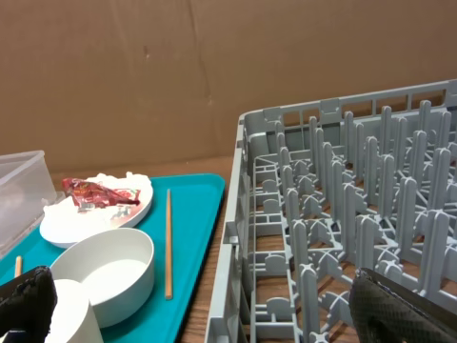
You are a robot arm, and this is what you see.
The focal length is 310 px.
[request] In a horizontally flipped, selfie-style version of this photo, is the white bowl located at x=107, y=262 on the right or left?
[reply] right
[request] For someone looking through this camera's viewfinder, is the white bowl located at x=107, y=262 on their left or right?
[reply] left
